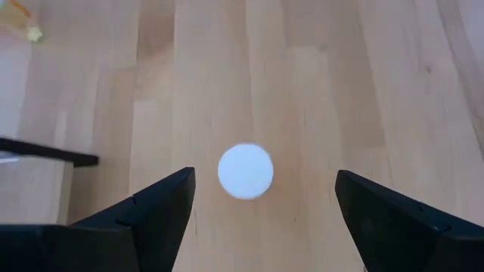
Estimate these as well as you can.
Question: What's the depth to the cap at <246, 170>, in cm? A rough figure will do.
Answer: 20

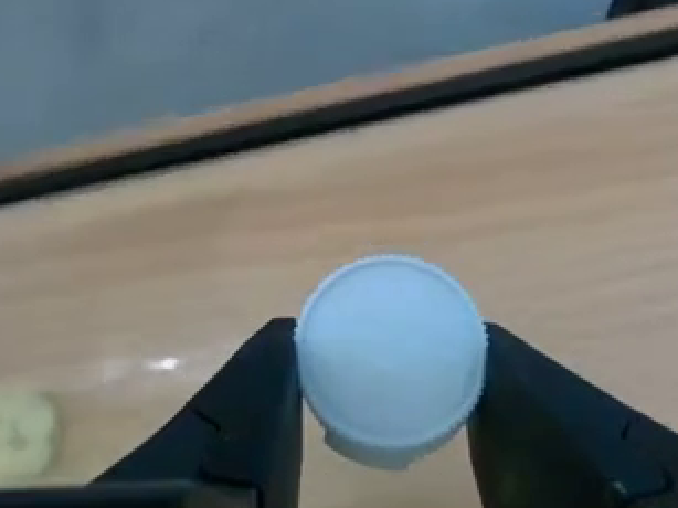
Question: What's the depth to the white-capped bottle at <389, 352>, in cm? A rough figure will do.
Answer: 9

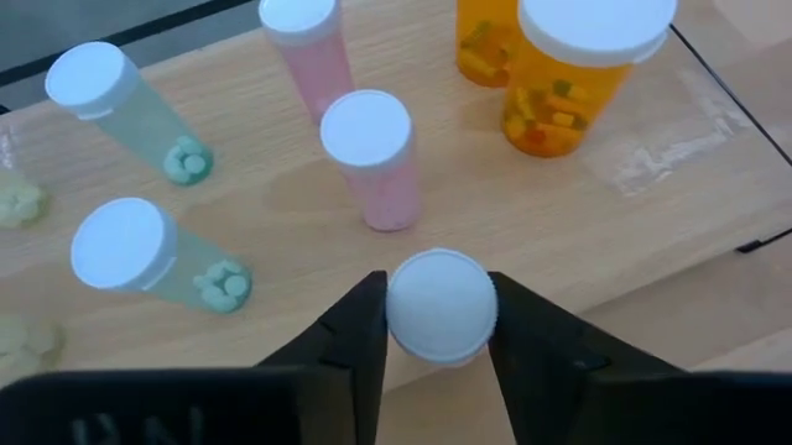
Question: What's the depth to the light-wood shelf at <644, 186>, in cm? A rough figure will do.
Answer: 17

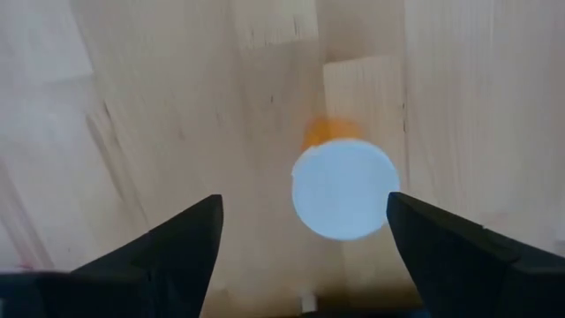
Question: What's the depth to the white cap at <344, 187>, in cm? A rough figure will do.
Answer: 11

